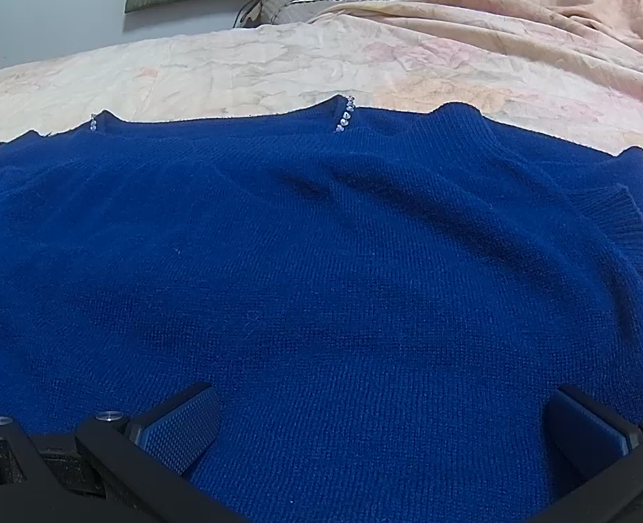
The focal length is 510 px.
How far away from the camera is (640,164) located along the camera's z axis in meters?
0.223

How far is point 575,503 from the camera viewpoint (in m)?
0.060

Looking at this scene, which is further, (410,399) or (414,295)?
(414,295)

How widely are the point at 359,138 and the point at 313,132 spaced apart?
38 millimetres

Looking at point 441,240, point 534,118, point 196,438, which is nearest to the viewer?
point 196,438

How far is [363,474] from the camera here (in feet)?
0.404

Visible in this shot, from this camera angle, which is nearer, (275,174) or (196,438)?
(196,438)

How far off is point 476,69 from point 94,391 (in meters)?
0.394

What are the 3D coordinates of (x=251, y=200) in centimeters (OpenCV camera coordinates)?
(-3.0, -2.6, 21.6)

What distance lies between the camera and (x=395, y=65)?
16.94 inches

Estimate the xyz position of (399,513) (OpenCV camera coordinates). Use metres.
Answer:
(0.018, 0.062, 0.113)

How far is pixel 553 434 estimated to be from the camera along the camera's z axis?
0.121 m

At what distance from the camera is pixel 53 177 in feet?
0.759

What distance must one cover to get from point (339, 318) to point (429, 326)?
1.13 inches

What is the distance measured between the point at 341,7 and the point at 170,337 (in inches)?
23.93

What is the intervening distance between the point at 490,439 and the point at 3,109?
1.853 ft

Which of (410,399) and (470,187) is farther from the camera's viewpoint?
(470,187)

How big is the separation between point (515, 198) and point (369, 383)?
11.2 cm

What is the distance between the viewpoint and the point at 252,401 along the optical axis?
14.5 cm

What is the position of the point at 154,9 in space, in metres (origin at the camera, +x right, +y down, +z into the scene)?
(-0.503, -0.718, 1.282)

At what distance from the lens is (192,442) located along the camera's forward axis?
0.390 ft

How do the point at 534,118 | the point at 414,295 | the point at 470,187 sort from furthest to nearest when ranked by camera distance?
the point at 534,118, the point at 470,187, the point at 414,295

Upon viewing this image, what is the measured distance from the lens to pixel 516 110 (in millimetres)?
314
